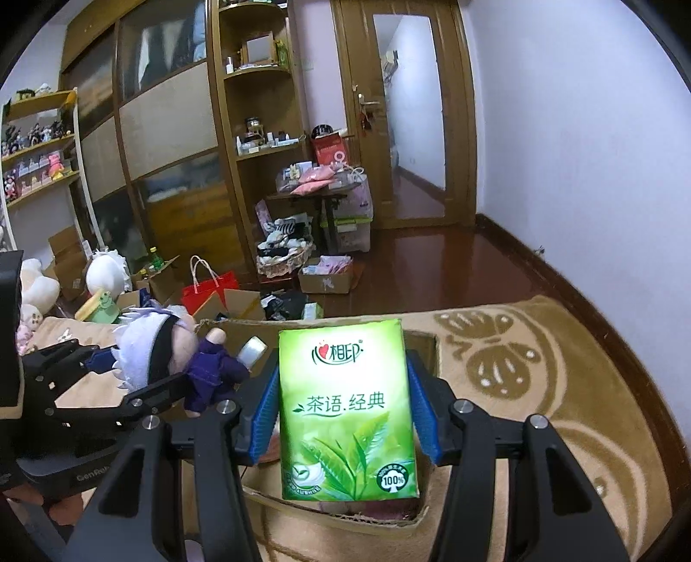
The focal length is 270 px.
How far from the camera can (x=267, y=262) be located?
122.0 centimetres

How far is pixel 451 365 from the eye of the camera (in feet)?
0.970

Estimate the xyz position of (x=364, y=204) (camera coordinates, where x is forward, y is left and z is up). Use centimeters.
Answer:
(141.0, -10.8, 45.1)

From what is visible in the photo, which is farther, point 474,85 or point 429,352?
point 474,85

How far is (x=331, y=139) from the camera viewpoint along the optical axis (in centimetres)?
142.0

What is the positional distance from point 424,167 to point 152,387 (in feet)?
6.497

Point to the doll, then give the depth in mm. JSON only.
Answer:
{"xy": [164, 346], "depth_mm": 146}

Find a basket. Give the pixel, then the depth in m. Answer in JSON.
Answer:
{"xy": [283, 255], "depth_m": 1.231}

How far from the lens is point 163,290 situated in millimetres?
1065

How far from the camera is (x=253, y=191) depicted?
1275 millimetres

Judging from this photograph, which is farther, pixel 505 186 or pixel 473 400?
pixel 505 186

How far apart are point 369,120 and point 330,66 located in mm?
476

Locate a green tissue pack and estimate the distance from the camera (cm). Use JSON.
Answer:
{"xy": [348, 407], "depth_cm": 9.0}

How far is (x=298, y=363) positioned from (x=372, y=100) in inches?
72.34

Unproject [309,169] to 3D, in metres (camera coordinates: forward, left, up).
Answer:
(1.107, 0.159, 0.526)

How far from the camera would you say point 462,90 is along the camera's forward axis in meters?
1.340

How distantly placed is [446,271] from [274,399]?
1429 mm

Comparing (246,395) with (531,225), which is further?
(531,225)

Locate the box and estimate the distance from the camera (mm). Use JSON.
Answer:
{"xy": [428, 342], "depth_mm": 200}

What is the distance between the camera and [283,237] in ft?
4.183

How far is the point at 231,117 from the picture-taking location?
39.20 inches
